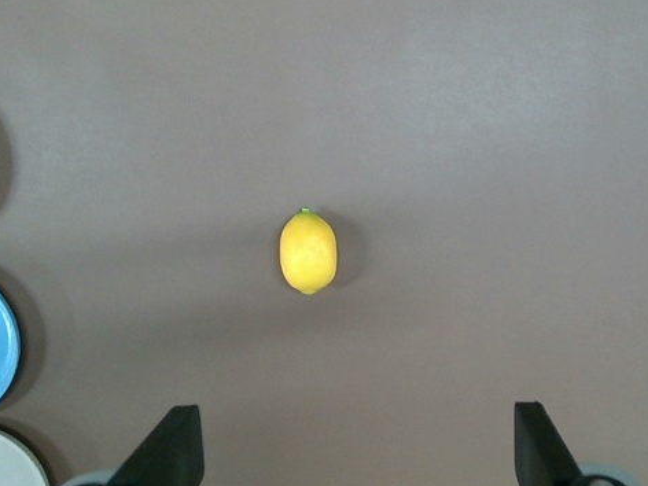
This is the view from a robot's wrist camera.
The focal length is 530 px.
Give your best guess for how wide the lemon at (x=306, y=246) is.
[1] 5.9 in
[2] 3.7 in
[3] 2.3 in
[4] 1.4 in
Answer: [3]
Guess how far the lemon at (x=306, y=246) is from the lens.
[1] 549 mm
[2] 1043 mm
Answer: [1]
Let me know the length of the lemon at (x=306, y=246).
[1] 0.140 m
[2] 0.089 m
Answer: [2]
